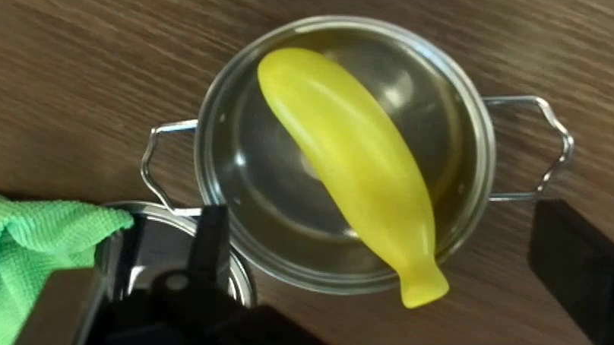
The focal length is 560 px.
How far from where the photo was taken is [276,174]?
0.227 metres

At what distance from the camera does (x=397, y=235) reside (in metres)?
0.189

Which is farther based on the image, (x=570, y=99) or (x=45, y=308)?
(x=570, y=99)

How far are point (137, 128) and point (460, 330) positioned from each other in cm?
16.8

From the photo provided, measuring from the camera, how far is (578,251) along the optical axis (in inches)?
5.48

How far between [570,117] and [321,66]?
0.098m

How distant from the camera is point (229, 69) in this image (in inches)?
7.89

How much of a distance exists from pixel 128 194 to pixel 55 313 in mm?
155

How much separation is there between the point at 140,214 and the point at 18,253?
0.057 meters

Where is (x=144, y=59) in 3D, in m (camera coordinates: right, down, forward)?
(-0.067, -0.047, 0.227)

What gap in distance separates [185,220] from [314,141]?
0.295ft

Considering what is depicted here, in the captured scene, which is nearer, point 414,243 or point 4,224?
point 414,243

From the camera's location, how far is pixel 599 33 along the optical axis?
200 millimetres

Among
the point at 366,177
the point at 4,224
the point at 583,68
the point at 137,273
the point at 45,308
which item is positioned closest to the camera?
the point at 45,308

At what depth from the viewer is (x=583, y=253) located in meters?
0.137

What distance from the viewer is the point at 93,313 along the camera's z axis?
0.102 metres

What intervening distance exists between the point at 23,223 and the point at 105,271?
0.041m

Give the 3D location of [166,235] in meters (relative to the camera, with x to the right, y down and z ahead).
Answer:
(-0.064, 0.029, 0.250)

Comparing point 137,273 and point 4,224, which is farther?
point 137,273

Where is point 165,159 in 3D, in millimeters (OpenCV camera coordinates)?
(-62, -6, 242)

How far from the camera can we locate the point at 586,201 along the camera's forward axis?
0.729ft

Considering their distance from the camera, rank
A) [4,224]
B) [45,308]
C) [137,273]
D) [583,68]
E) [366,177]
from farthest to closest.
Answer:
1. [137,273]
2. [4,224]
3. [583,68]
4. [366,177]
5. [45,308]

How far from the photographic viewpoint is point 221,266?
129 millimetres
